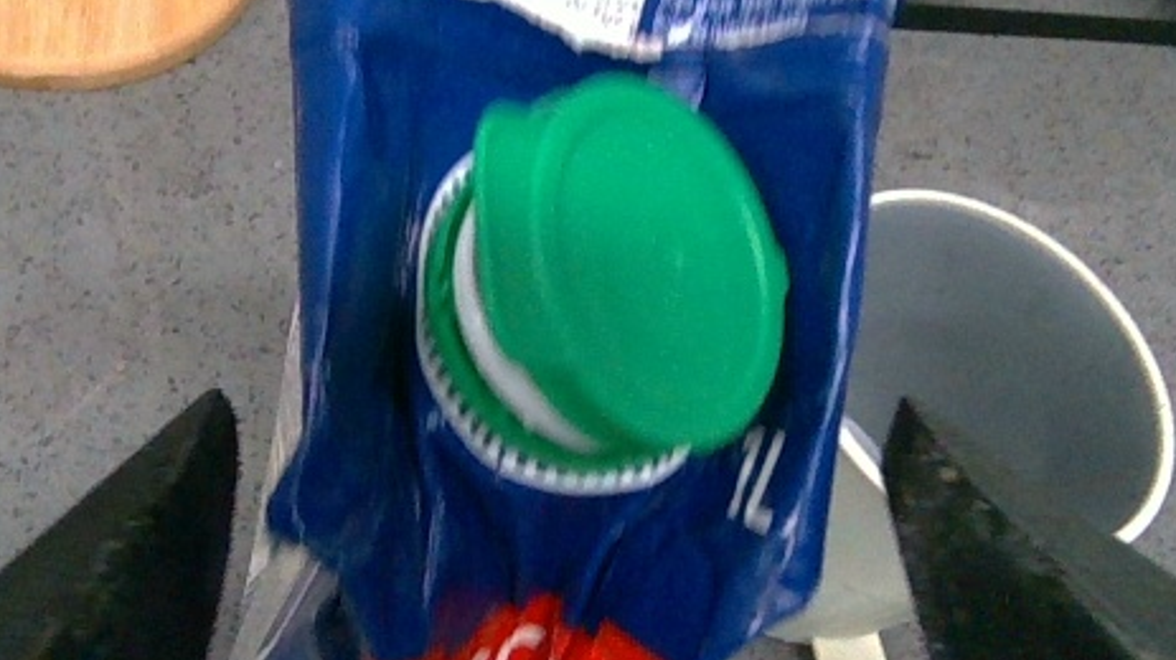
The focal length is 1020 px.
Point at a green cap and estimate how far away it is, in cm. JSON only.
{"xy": [631, 270], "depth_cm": 7.3}
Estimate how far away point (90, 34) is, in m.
0.323
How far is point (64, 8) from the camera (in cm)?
32.7
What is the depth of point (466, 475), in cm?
8.4
